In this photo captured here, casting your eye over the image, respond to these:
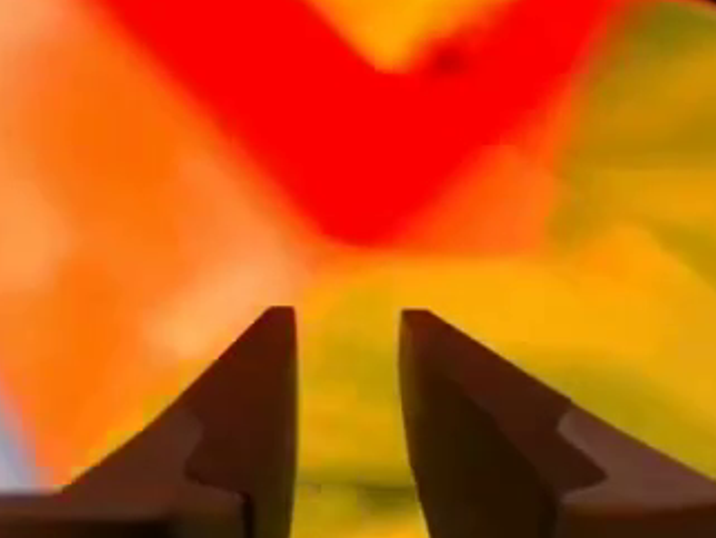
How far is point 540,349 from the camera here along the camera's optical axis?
215 millimetres

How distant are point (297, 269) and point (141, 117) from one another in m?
0.096

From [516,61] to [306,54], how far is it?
0.261ft

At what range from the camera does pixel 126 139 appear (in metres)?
0.282

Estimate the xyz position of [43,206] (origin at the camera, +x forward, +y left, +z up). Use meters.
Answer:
(0.273, 0.124, 0.024)

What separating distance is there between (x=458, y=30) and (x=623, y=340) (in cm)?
12.8

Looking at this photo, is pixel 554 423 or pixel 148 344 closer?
pixel 554 423

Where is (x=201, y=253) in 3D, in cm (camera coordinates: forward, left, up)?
(26.0, 5.7, 0.6)

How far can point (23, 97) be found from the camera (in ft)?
0.967

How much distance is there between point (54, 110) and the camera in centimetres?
29.1

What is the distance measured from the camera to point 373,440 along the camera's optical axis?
0.690 ft

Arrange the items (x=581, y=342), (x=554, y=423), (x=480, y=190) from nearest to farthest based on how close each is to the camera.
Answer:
(x=554, y=423)
(x=581, y=342)
(x=480, y=190)

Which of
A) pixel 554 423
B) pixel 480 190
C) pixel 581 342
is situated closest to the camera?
pixel 554 423

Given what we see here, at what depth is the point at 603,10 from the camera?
26.9cm

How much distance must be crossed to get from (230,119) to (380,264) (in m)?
0.086

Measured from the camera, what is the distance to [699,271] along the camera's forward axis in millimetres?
224

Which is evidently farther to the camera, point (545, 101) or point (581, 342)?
point (545, 101)

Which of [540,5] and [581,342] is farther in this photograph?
[540,5]

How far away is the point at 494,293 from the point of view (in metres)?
0.230

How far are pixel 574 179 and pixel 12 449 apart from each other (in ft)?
0.698

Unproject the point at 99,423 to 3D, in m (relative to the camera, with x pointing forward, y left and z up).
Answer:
(0.239, 0.087, -0.052)

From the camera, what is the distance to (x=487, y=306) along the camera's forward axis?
22.8 centimetres
